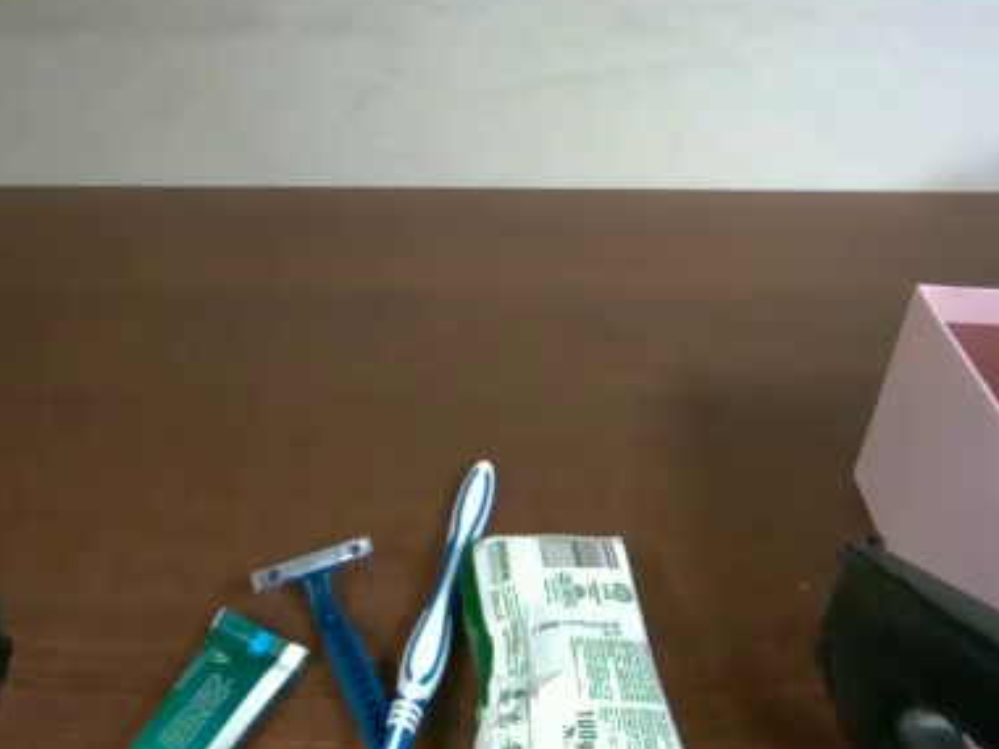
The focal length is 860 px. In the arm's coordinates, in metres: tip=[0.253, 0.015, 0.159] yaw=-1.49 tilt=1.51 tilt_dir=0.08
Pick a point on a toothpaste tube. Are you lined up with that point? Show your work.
Toothpaste tube: at (214, 697)
Where the gripper would land if it went straight down: below the image
Error right in the image ≈ -0.065 m
Error up in the image ≈ 0.100 m
Image right, in the arm's axes = (cos(yaw), sin(yaw)) = (cos(-1.49), sin(-1.49)) = (0.081, -0.997)
Image up, in the arm's axes = (-sin(yaw), cos(yaw)) = (0.997, 0.081)
Move = error right · image right + error up · image up = -0.065 · (0.081, -0.997) + 0.100 · (0.997, 0.081) = (0.094, 0.073) m
Target = tip + move = (0.253, 0.015) + (0.094, 0.073) = (0.347, 0.088) m
Distance to move = √(0.094² + 0.073²) = 0.119 m
Lined up (within 0.02 m)? 0.119 ≥ 0.02, so no
